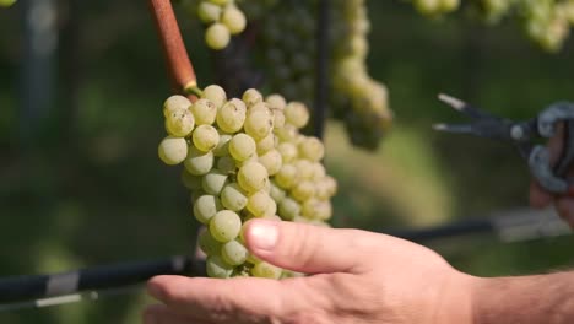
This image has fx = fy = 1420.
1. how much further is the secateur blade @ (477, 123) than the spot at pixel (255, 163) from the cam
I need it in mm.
172
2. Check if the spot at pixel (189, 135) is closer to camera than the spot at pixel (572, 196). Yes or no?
Yes.
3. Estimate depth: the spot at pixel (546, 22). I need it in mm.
851
